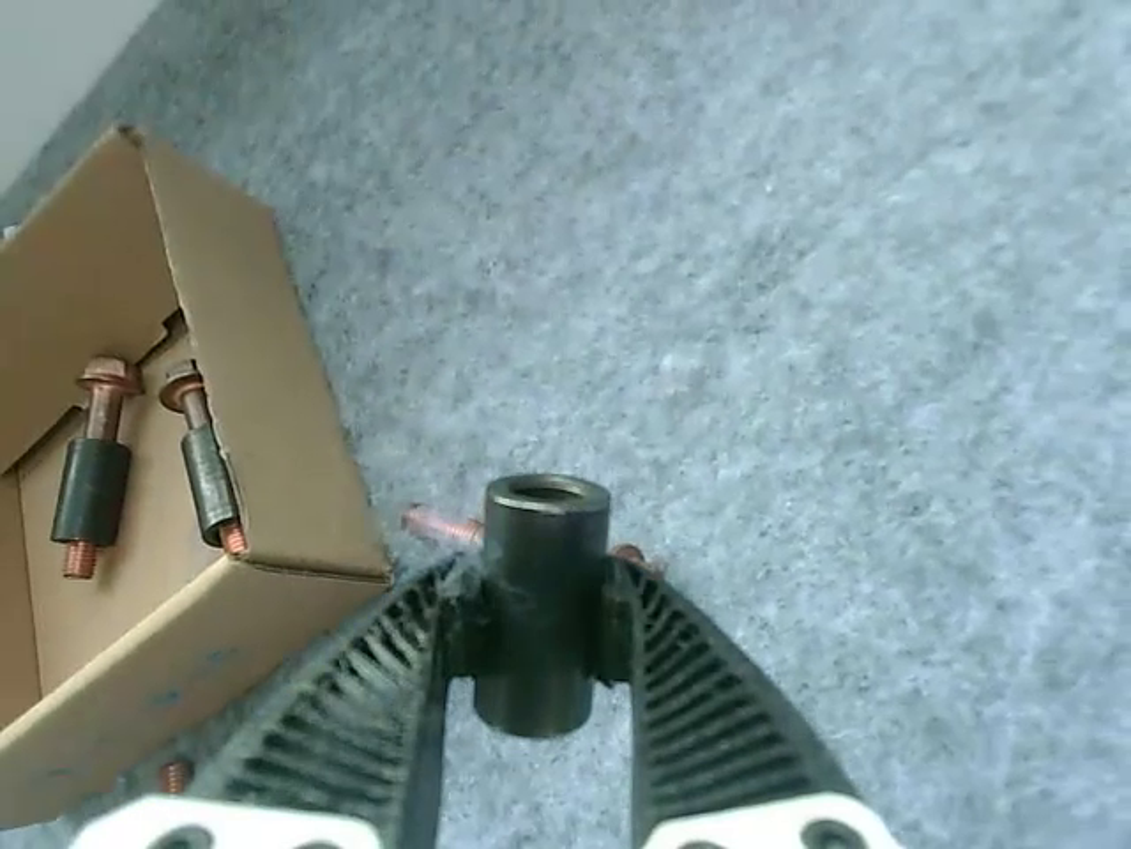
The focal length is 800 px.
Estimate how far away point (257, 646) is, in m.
0.207
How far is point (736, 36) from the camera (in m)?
0.201
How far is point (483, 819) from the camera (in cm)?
18.4
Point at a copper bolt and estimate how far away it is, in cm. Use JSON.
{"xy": [112, 379], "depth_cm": 27.2}
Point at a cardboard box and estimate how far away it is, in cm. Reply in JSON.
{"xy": [119, 658], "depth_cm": 18.1}
